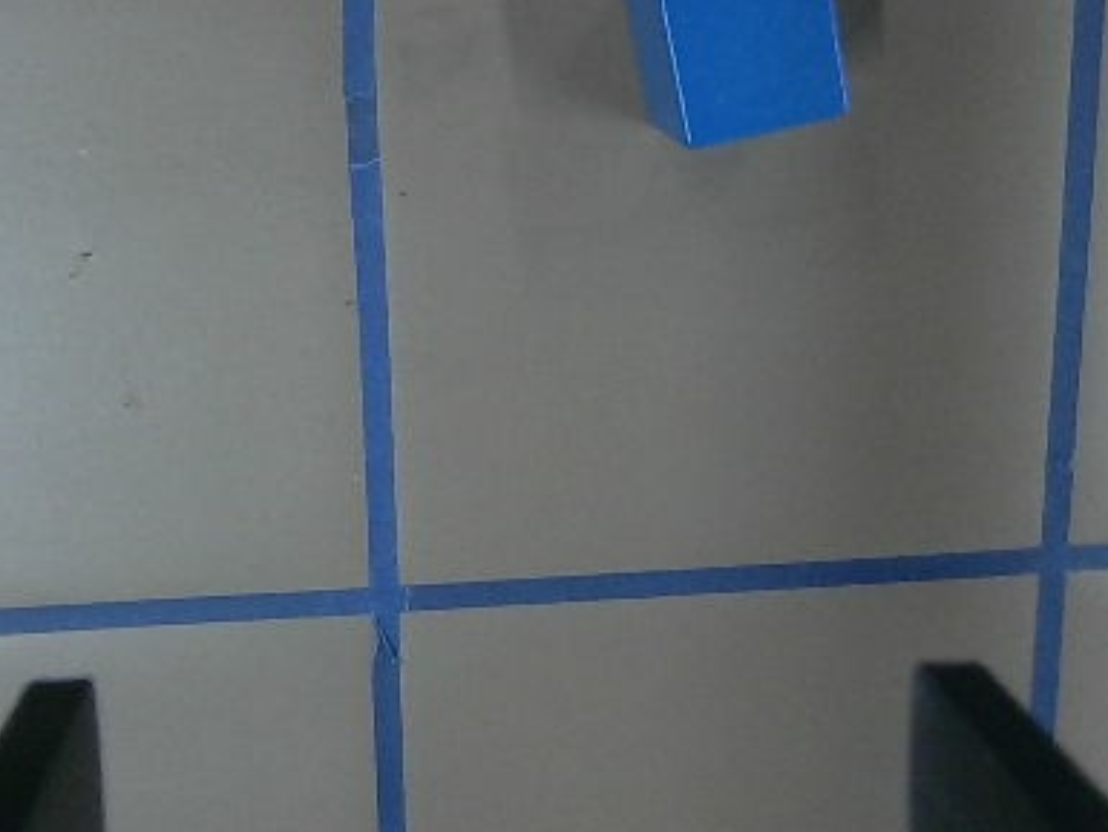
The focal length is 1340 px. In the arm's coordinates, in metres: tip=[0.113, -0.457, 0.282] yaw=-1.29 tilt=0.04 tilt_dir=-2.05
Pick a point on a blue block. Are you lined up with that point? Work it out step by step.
Blue block: pixel (741, 33)
Where the gripper would land: (409, 272)
Offset right in the image ≈ 0.095 m
Offset up in the image ≈ 0.077 m
Image right, in the arm's axes = (cos(yaw), sin(yaw)) = (cos(-1.29), sin(-1.29)) = (0.277, -0.961)
Image up, in the arm's axes = (-sin(yaw), cos(yaw)) = (0.961, 0.277)
Move = offset right × image right + offset up × image up = 0.095 × (0.277, -0.961) + 0.077 × (0.961, 0.277) = (0.100, -0.070) m
Target = tip + move = (0.113, -0.457) + (0.100, -0.070) = (0.213, -0.527) m
Distance to move = √(0.100² + (-0.070)²) = 0.122 m
Lined up (within 0.02 m)? 0.122 ≥ 0.02, so no
